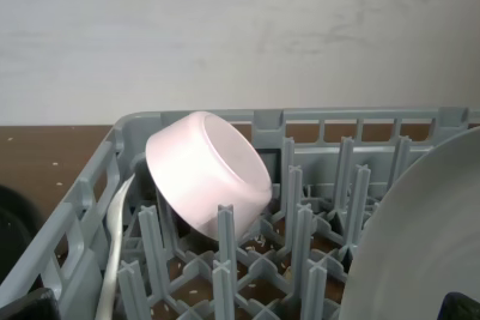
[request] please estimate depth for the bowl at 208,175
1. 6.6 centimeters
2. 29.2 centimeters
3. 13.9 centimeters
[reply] 2.
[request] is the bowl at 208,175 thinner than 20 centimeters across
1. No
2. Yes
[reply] 2.
